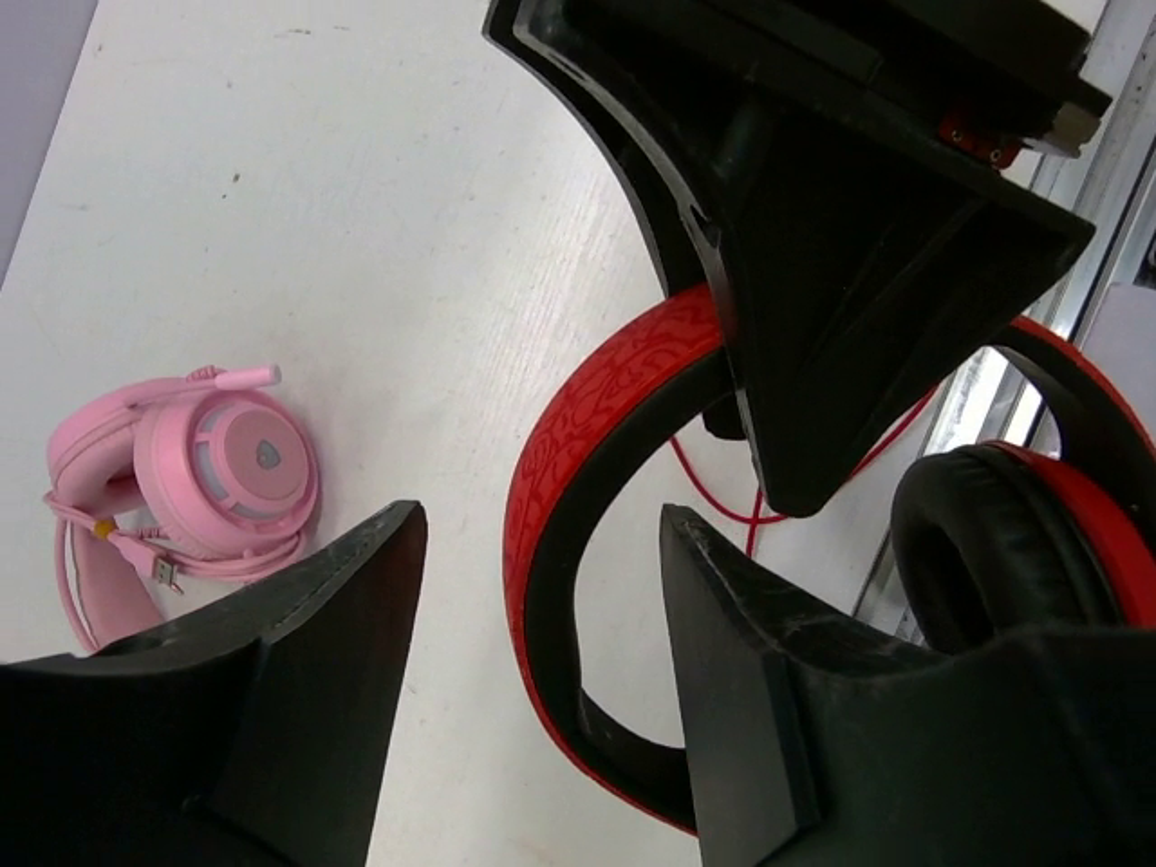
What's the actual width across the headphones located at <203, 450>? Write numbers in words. Five inches
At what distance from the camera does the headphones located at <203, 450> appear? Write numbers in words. Fifteen inches
